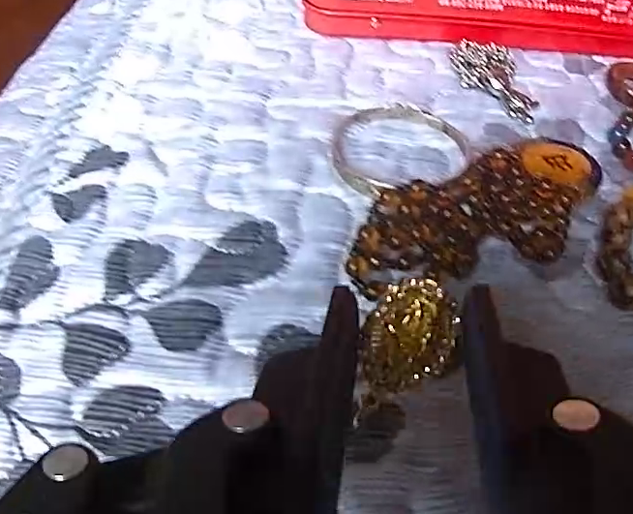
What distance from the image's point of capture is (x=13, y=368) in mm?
150

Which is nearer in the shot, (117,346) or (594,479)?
(594,479)

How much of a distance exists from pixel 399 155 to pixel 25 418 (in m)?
0.151

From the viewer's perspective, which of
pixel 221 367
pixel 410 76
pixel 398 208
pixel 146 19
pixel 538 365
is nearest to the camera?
pixel 538 365

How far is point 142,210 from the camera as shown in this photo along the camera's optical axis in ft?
0.624

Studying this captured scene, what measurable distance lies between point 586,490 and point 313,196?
146 millimetres

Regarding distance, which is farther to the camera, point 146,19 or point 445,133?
point 146,19

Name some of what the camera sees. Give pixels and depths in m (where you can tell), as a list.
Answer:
- orange pendant [552,163]: 0.198 m
- gold filigree ornament [407,335]: 0.123 m
- white quilted bed [98,224]: 0.186 m
- silver bangle [398,146]

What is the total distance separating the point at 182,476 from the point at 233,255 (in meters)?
0.115

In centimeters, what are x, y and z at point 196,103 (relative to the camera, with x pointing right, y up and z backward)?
(-4.9, 5.9, -22.8)

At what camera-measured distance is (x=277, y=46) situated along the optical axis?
0.845ft

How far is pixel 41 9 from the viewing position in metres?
1.304

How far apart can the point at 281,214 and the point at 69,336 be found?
7.7 centimetres

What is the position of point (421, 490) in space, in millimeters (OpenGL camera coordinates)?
(23, -57, -134)

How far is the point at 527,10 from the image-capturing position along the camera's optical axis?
244 mm

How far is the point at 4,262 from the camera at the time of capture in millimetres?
173

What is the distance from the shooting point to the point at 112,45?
0.255m

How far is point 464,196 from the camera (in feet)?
0.609
